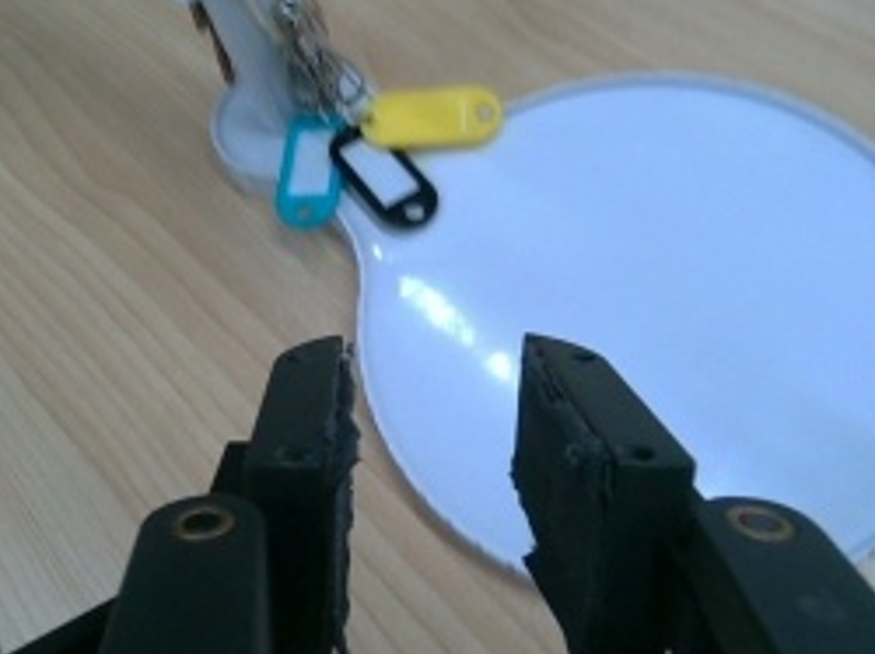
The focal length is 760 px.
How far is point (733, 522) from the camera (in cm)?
7.0
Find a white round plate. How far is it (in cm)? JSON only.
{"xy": [712, 288], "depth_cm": 21.9}
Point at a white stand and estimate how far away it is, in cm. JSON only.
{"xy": [232, 110], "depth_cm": 28.6}
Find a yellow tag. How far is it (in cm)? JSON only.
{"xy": [435, 113], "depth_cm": 25.8}
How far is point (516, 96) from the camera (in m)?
0.276
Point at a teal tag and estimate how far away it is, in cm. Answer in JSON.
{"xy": [306, 176], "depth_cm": 26.3}
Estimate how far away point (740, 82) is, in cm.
25.8
